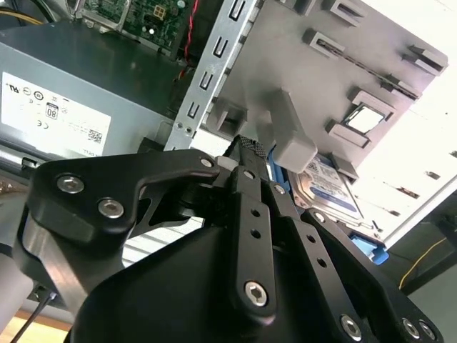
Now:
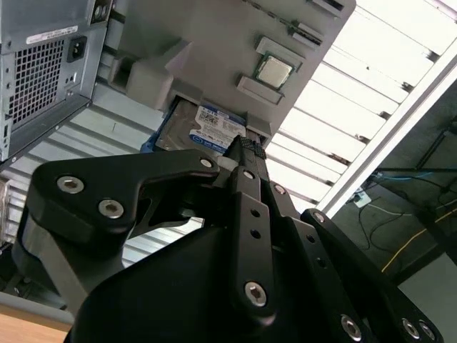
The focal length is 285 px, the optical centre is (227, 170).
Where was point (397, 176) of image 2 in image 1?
hidden
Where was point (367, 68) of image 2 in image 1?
[446, 113]
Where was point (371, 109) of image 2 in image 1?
[444, 149]
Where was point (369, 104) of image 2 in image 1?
[444, 145]
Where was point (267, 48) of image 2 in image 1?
[362, 99]
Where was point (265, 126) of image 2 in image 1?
[349, 166]
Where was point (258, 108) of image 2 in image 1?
[342, 149]
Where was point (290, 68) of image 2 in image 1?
[381, 117]
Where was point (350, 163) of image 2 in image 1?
[418, 196]
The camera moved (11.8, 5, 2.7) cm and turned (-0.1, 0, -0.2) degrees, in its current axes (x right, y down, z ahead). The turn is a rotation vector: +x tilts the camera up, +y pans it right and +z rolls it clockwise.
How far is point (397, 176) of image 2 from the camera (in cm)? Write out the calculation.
Same point in image 1: hidden, so can't triangulate
Estimated depth: about 126.1 cm
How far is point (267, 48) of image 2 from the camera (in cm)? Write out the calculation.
Same point in image 1: (362, 99)
Lens distortion: small
With the camera's turn undone = (362, 99) rotated by (0.1, 0, 0.2) degrees = (362, 99)
Disparity in x = 362 - 267 = 95 px
Pixels from centre = 362 - 227 = 135 px
Depth = (focal length * move right - pixels from centre * move ahead) / disparity = (285 * 11.8 - 135 * 2.7) / 95 = (3363 - 364.5) / 95 = 2998.5 / 95 = 31.6 cm
